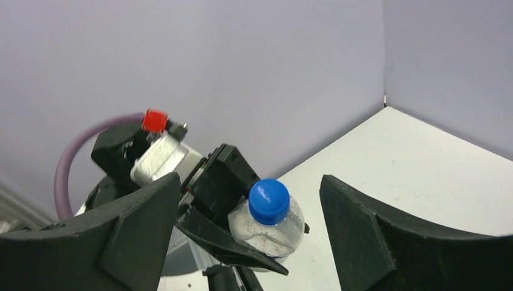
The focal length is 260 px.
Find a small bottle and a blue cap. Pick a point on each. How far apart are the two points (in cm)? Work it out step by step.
Small bottle: at (266, 220), depth ≈ 18.6 cm
Blue cap: at (270, 198), depth ≈ 18.2 cm
Gap across the image ≈ 1.7 cm
Depth gap = 18.6 - 18.2 = 0.4 cm
Total distance = sqrt(gap across the image^2 + depth gap^2) = sqrt(1.7^2 + 0.4^2) = 1.7 cm
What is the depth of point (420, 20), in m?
0.676
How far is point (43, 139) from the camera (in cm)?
51.9
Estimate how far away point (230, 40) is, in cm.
59.1
